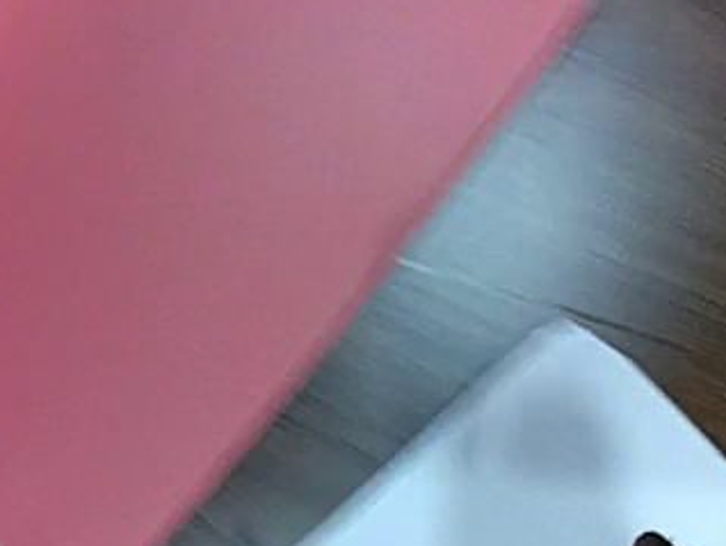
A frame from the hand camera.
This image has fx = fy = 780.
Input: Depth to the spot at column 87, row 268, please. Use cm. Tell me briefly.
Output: It's roughly 20.4 cm from the lens.
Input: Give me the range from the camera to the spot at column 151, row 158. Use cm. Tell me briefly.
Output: About 20.2 cm from the camera.
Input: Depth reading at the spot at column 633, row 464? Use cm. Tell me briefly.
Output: I'd estimate 17.8 cm.
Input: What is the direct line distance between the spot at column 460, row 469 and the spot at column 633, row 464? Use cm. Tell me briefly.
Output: Approximately 4.2 cm.
